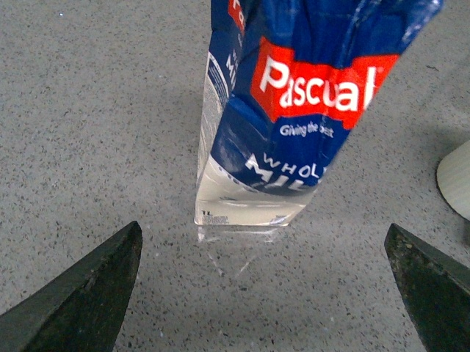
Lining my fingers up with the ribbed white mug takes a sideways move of 7.1 inches to the right.
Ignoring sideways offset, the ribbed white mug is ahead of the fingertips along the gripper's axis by 5.7 inches.
